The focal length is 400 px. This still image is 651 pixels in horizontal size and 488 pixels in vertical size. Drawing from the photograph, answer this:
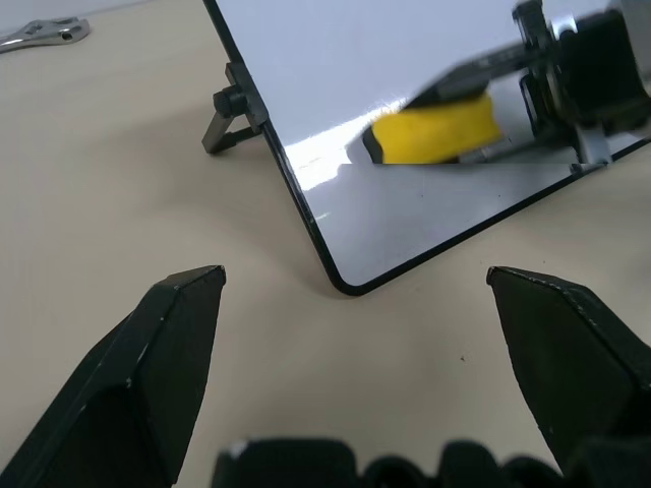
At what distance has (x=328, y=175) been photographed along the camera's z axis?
0.194m

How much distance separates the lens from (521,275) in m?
0.091

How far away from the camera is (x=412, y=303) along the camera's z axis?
0.631 ft

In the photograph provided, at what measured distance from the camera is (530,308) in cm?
8.5

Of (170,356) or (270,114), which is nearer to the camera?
(170,356)

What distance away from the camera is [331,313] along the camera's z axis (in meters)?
0.189

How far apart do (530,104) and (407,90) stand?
0.062 metres

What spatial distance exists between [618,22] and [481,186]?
0.293 ft

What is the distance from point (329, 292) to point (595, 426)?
14.0 cm

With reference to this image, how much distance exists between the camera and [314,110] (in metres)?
0.194

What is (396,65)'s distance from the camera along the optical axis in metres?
0.209

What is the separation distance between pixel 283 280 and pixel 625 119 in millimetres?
177

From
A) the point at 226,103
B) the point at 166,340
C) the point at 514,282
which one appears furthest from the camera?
the point at 226,103

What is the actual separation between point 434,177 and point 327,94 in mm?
70

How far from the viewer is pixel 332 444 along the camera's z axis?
5.5 cm

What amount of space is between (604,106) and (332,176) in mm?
124

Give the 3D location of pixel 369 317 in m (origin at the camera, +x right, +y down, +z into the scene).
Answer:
(0.021, 0.033, 0.188)

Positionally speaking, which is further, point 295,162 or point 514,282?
point 295,162

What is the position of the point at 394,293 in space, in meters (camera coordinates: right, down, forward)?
(0.034, 0.023, 0.197)

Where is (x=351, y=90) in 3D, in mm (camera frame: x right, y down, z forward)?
(13, -78, 201)

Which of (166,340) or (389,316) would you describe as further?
(389,316)

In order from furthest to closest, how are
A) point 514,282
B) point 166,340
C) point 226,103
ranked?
point 226,103, point 514,282, point 166,340

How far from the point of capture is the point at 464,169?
0.218 meters
